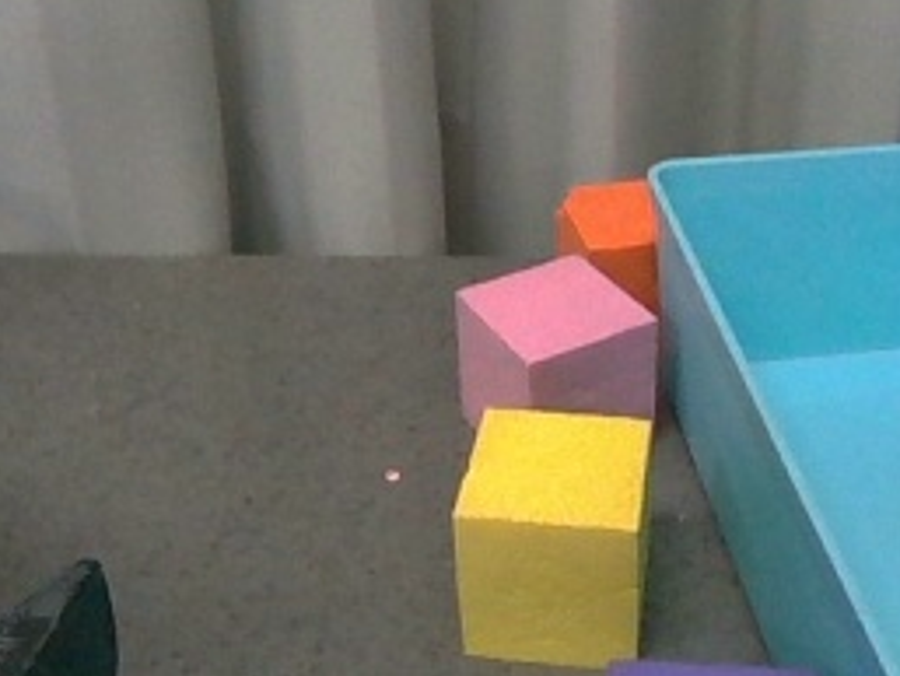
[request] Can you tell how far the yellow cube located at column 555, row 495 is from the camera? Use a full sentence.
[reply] Seen from the camera, the yellow cube located at column 555, row 495 lies at a depth of 431 mm.
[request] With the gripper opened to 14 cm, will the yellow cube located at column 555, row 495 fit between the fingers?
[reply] Yes.
